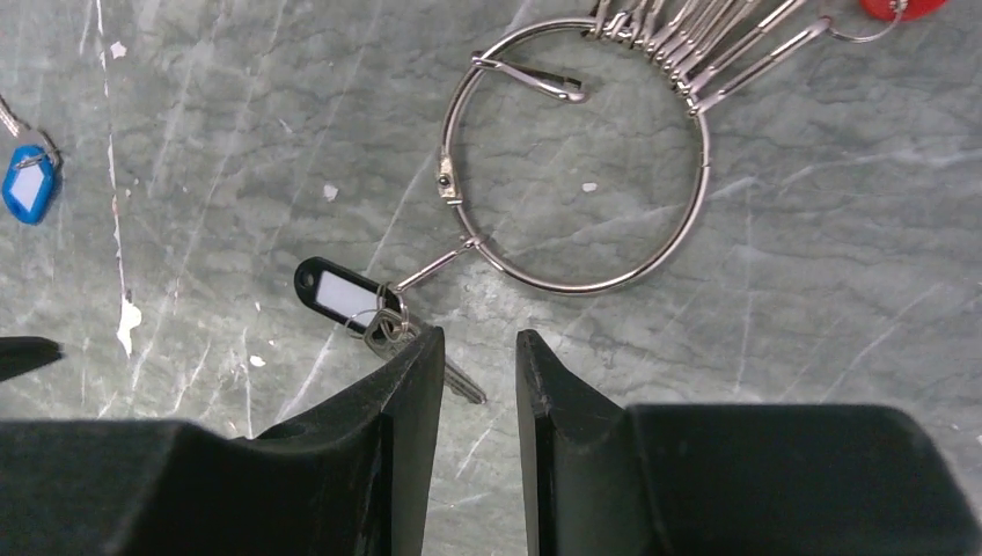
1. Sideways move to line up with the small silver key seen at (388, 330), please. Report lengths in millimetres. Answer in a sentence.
The side offset from the fingertips to the small silver key seen at (388, 330) works out to 39 mm left.
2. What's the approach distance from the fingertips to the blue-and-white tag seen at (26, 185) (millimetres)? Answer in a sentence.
For the fingertips to be even with the blue-and-white tag seen at (26, 185), the arm must advance 106 mm.
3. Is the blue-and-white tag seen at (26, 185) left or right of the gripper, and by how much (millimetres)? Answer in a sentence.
The left/right displacement of the blue-and-white tag seen at (26, 185) relative to the tool tip is 225 mm left.
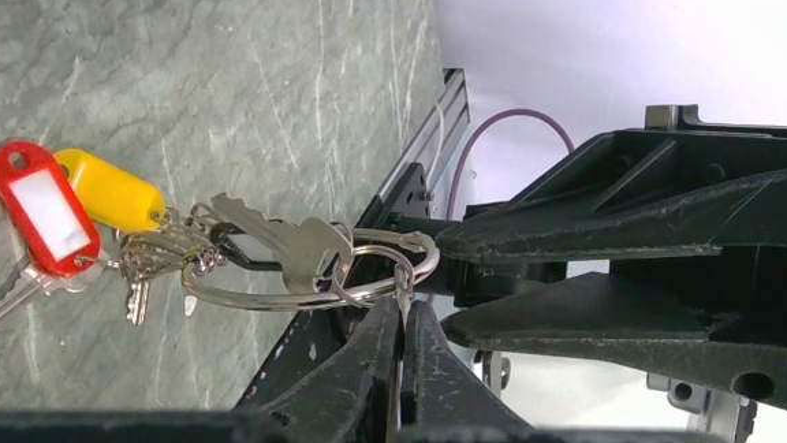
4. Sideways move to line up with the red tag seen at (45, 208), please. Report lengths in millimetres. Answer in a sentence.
The side offset from the fingertips to the red tag seen at (45, 208) works out to 125 mm left.
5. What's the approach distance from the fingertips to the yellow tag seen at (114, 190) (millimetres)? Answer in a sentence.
For the fingertips to be even with the yellow tag seen at (114, 190), the arm must advance 70 mm.
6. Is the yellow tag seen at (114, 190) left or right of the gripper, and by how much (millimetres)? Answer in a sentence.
The left/right displacement of the yellow tag seen at (114, 190) relative to the tool tip is 113 mm left.
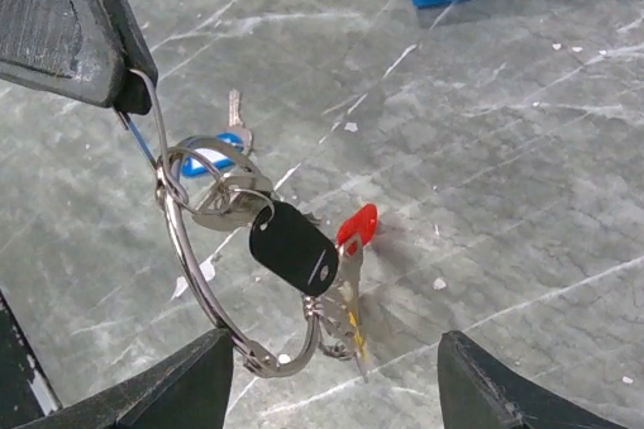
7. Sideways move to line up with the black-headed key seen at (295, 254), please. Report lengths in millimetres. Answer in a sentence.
The side offset from the fingertips to the black-headed key seen at (295, 254) works out to 15 mm left.
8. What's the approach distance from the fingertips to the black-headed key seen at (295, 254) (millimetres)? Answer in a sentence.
For the fingertips to be even with the black-headed key seen at (295, 254), the arm must advance 40 mm.
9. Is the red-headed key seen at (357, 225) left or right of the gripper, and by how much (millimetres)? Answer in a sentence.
The left/right displacement of the red-headed key seen at (357, 225) relative to the tool tip is 6 mm right.
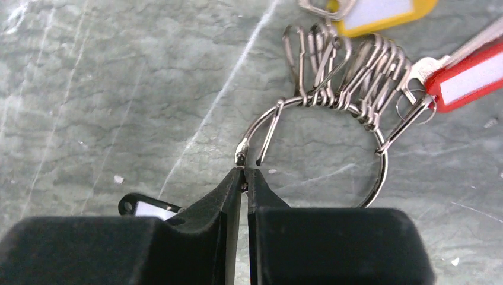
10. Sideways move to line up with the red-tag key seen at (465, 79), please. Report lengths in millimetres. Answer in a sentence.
The side offset from the fingertips to the red-tag key seen at (465, 79) works out to 107 mm right.
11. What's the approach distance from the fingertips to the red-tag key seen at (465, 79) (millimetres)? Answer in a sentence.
For the fingertips to be even with the red-tag key seen at (465, 79), the arm must advance 20 mm.
